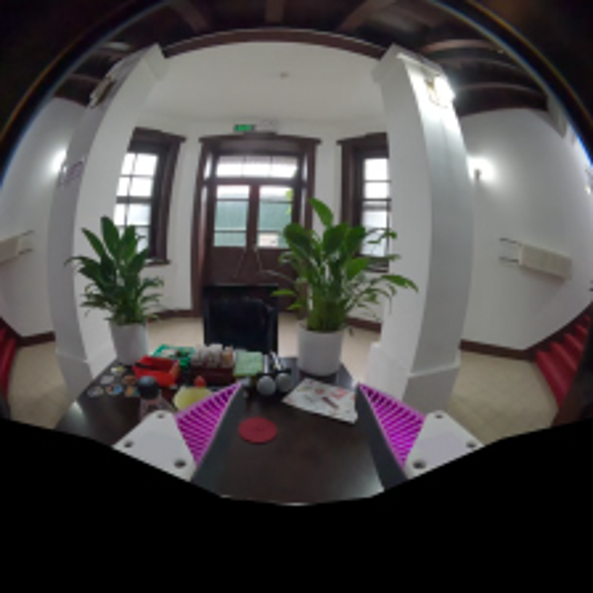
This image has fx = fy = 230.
Q: Camera-wise, the glazed door near column 258, row 226 or the flat red round disc near column 258, row 427, which is closer?
A: flat red round disc
Q: How far back from the lens is point column 284, row 326, in feet?
A: 11.2
Q: What distance separates the flat red round disc near column 258, row 427 from the glazed door near column 258, row 226, in feet?
A: 11.8
